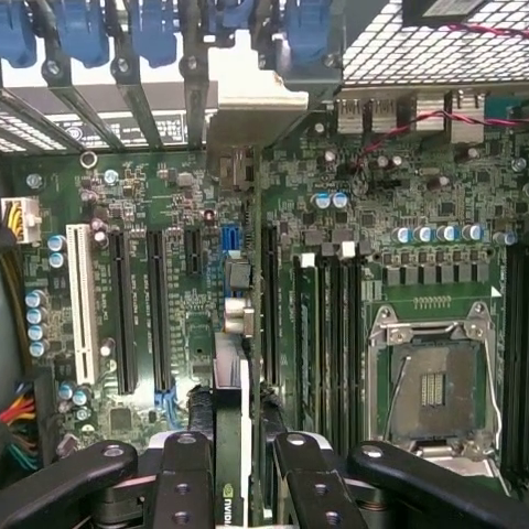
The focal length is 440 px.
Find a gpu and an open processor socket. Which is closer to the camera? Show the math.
Gpu: pixel (233, 380), depth ≈ 13.4 cm
Open processor socket: pixel (431, 380), depth ≈ 25.2 cm
Comparison: 13.4 < 25.2
Answer: gpu
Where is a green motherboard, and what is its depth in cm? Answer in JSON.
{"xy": [135, 198], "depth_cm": 23.7}
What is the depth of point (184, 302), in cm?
24.3
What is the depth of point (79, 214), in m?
0.237
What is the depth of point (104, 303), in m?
0.241
